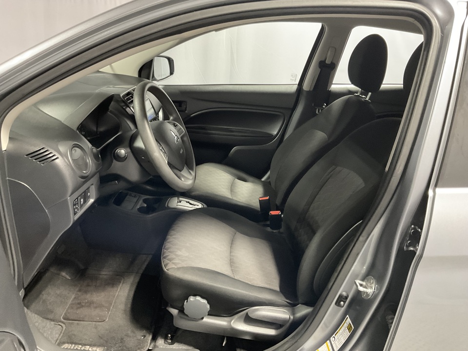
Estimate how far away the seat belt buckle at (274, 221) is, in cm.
156.3
